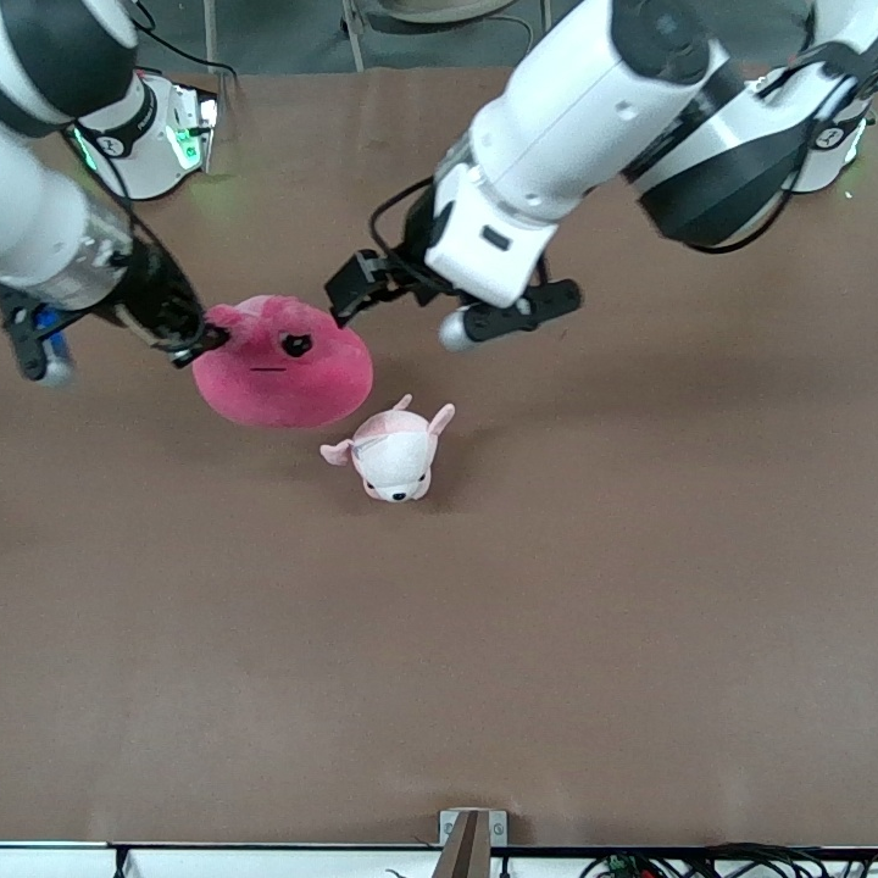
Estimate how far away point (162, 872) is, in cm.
96.1
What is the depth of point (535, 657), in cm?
103.2
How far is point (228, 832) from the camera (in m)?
0.969
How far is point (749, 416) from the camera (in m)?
1.141
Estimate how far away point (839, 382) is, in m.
1.162
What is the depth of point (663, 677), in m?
1.021
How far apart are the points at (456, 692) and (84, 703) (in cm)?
47.3
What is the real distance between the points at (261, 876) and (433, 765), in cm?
23.9
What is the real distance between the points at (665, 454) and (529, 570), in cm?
25.3
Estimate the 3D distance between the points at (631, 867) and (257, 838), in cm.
44.5
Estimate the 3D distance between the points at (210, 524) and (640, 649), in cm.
60.0
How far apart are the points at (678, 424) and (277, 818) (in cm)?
73.7
